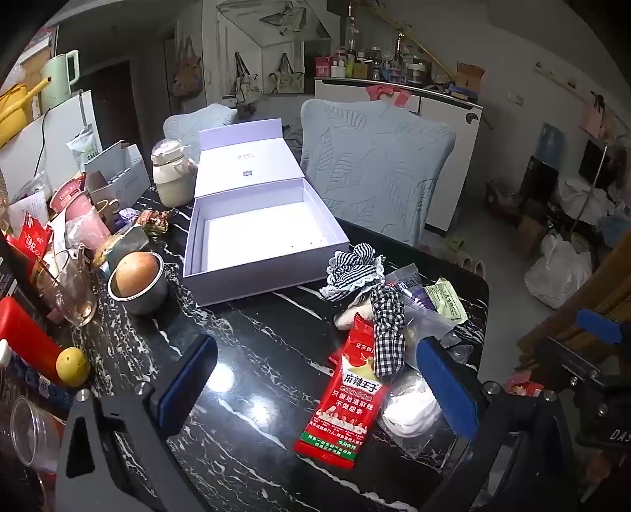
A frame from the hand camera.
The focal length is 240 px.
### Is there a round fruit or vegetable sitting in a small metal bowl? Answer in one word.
Yes

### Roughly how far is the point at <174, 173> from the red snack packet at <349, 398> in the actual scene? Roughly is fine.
Approximately 0.53 m

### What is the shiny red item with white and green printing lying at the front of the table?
It is a sealed red packet, which looks like packaged food.

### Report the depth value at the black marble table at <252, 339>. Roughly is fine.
Approximately 0.27 m

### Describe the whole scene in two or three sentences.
A dark, marble-patterned table is crowded with cups, packets, cloth items and an open box. Chairs with pale patterned covers stand behind it, with a white cabinet and a cluttered room beyond. Black gripper parts with blue pads reach in from the bottom of the view.

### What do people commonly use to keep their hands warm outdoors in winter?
Gloves or mittens

